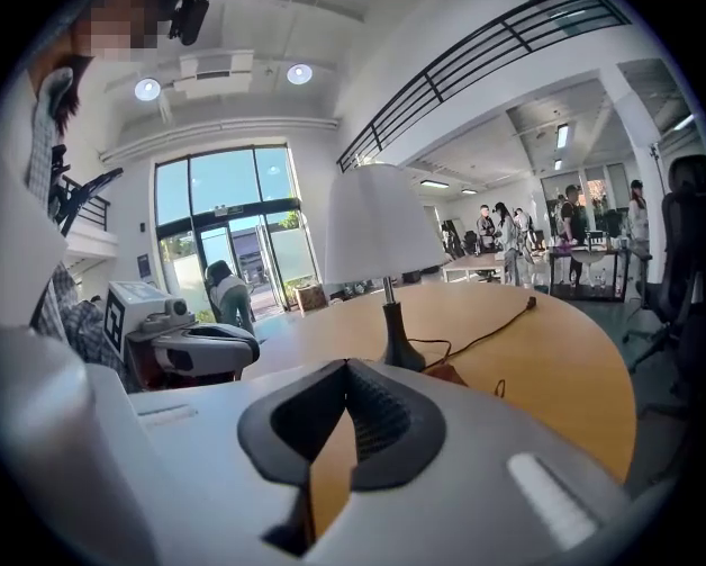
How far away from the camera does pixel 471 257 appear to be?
2.639 metres

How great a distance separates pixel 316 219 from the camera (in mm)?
3778

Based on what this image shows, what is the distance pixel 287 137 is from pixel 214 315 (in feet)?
15.045

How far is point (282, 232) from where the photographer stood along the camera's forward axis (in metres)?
3.690

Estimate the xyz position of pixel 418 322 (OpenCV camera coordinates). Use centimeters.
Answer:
(19.4, 11.7, 48.0)

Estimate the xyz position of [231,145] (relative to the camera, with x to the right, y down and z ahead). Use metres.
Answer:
(-2.946, -3.308, 2.841)

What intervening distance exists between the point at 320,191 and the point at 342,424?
4.408 meters

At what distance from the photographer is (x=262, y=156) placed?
10.859 feet

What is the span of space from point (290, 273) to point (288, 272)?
0.059 metres

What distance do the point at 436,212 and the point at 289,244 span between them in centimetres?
548.7

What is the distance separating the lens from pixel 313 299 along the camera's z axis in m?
3.595

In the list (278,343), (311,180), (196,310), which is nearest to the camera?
(278,343)

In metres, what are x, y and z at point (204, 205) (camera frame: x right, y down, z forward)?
(-3.280, -1.691, 2.791)

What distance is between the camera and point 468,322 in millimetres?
395

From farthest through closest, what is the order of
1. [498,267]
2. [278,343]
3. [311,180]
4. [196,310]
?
[311,180] > [196,310] > [498,267] > [278,343]

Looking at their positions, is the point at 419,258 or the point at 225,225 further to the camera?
the point at 225,225

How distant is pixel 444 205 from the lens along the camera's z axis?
5.975 m

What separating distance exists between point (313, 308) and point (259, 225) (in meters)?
2.281

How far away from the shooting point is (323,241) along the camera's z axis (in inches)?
152.29

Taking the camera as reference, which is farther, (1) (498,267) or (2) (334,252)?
(1) (498,267)

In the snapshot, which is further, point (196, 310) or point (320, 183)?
point (320, 183)

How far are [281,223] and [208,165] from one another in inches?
92.79

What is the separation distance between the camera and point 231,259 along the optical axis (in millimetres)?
3195
